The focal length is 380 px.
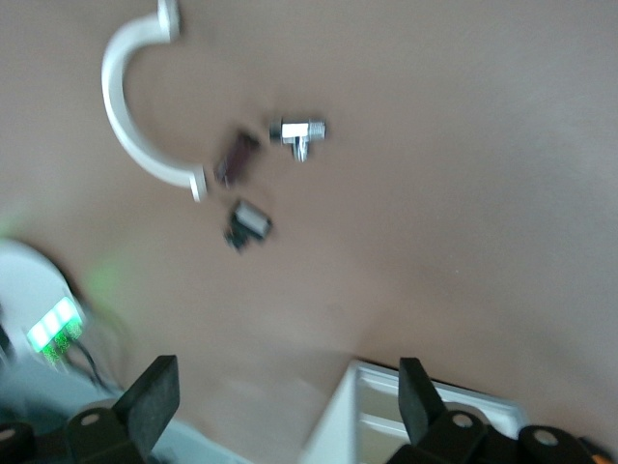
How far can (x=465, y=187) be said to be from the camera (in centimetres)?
40.6

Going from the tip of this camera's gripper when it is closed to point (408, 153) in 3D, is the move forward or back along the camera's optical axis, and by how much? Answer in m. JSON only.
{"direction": "forward", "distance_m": 0.230}

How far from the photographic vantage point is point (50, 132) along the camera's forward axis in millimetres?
448

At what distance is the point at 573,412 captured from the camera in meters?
0.587

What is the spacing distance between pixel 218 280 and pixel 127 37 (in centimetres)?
31.9

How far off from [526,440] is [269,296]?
1.525ft

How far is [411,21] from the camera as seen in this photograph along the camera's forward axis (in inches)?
12.91

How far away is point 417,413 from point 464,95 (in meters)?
0.320

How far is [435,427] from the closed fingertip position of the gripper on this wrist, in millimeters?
76

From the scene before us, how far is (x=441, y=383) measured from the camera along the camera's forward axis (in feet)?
1.949

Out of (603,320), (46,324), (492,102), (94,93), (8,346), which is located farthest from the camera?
(46,324)

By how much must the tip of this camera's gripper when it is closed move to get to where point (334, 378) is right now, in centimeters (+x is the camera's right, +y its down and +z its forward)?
(4.8, 17.7, 46.4)

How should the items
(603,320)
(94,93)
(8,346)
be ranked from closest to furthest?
(94,93)
(603,320)
(8,346)

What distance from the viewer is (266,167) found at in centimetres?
43.0

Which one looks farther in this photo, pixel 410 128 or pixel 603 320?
pixel 603 320

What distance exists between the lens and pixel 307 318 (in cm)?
55.8

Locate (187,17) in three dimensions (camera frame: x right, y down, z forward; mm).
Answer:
(-118, -208, 353)

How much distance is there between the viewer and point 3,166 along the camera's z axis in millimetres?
487

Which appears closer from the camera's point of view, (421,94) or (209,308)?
(421,94)

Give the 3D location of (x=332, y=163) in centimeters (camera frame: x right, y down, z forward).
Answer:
(2.3, -8.0, 41.4)

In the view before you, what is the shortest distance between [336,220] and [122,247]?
0.315m

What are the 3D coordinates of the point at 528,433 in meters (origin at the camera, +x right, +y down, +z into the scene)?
(0.057, 0.052, 0.098)

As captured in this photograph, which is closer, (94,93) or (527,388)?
(94,93)

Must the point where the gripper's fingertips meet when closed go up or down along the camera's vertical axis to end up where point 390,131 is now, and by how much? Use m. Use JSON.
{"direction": "up", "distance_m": 0.170}

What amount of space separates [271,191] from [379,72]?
6.98 inches

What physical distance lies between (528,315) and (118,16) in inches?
23.14

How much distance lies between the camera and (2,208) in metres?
0.528
